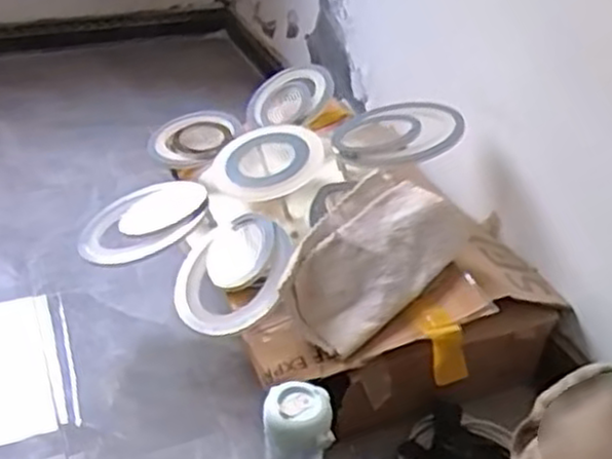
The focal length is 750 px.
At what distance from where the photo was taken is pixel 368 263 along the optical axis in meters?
1.108

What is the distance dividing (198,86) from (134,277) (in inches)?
33.54

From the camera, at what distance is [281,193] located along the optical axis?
1208 millimetres

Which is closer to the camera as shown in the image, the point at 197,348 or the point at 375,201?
the point at 375,201

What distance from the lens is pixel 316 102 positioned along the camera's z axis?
1.346 meters

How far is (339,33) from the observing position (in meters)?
1.708

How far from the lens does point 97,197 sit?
5.198 feet

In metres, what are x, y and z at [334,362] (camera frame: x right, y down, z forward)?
(0.038, 0.183, 1.053)

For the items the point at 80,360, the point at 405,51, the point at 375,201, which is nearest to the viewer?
the point at 375,201

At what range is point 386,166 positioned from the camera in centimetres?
123.1

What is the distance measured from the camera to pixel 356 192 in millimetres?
1164

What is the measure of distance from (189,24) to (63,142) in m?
0.695

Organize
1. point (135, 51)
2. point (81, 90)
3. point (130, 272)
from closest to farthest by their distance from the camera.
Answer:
point (130, 272), point (81, 90), point (135, 51)

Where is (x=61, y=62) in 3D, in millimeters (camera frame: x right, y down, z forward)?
(-671, -458, 2000)

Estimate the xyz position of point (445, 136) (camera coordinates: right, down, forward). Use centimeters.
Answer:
(23.0, -15.6, 125.5)

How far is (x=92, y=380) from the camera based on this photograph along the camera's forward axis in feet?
4.144

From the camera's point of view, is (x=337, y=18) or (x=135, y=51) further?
(x=135, y=51)

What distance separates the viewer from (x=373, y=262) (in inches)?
43.57

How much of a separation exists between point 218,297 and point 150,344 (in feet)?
0.862

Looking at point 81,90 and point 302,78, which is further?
point 81,90

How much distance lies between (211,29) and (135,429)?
138.6 cm

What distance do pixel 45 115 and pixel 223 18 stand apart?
68.6 centimetres

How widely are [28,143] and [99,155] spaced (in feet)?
0.549
